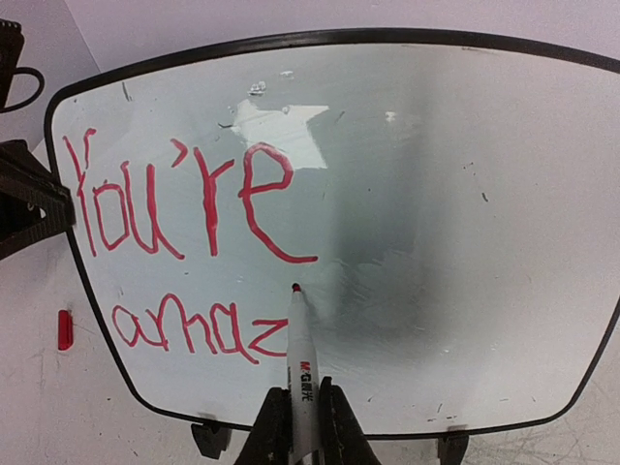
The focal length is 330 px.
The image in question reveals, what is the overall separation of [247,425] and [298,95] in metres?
0.190

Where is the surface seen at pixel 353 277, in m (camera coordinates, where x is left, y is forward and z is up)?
(-0.021, 0.137, -0.017)

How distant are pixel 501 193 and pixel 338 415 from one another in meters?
0.099

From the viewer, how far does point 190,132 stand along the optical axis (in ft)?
0.402

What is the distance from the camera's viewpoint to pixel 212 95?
0.379ft

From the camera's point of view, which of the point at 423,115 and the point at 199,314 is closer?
the point at 423,115

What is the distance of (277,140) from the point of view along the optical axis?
0.119 m

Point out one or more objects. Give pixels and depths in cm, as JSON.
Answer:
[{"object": "marker", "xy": [301, 368], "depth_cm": 9.8}, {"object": "whiteboard", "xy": [465, 242], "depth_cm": 12.3}]

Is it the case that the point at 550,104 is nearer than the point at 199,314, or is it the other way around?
the point at 550,104

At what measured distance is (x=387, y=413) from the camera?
166 mm

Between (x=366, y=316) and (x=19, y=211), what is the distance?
8.28 inches

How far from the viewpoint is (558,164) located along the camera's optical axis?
103 millimetres

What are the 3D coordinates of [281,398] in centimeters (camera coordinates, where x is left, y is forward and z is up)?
(0.6, 8.3, -4.4)

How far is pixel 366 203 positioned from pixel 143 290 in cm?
11.8

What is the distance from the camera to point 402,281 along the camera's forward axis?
0.440ft

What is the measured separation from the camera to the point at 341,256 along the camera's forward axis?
13.4 centimetres

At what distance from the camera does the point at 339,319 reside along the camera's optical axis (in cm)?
14.6

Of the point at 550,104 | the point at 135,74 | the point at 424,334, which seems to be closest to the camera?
the point at 550,104
